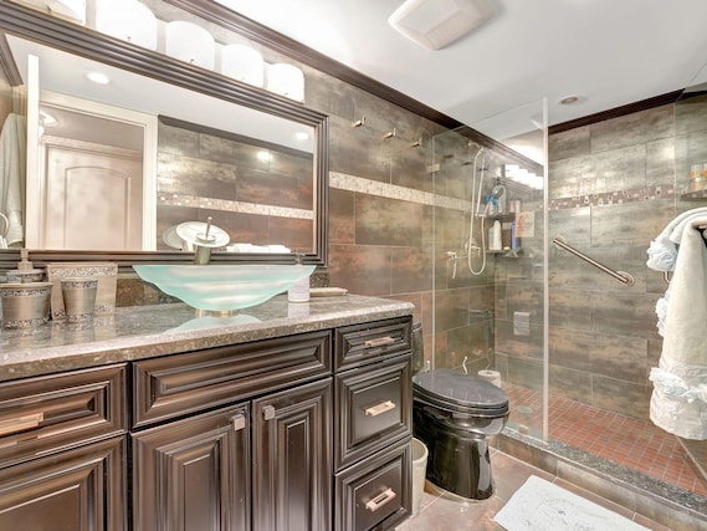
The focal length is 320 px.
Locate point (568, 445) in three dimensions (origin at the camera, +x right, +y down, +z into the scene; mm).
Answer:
(1304, 1093, 1964)

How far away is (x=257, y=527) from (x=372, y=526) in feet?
1.66

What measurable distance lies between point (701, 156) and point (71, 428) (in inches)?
124

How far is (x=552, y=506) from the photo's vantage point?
5.18ft

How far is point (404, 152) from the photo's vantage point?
2251 mm

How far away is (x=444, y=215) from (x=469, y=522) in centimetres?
189

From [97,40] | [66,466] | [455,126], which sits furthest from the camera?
[455,126]

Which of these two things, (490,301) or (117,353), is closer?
(117,353)

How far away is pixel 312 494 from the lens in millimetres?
1006

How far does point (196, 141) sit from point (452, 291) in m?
2.01

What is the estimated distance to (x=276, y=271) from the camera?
3.55 feet

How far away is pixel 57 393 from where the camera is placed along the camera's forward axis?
2.06 feet

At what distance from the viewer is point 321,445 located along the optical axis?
1.02 m

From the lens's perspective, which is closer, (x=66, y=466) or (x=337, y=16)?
(x=66, y=466)

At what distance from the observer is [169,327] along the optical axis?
858mm

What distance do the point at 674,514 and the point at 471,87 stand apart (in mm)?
2430

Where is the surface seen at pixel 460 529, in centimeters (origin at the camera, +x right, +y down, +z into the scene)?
(49, 120, 147)

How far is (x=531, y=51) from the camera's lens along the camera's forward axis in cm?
172

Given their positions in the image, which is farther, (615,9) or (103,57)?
(615,9)

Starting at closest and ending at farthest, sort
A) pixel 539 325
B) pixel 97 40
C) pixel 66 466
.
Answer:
pixel 66 466 < pixel 97 40 < pixel 539 325

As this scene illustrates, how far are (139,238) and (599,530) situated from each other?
2.29 meters

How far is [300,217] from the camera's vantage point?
1653 millimetres

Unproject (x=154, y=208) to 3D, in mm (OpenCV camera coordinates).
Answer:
(-773, -222, 1238)
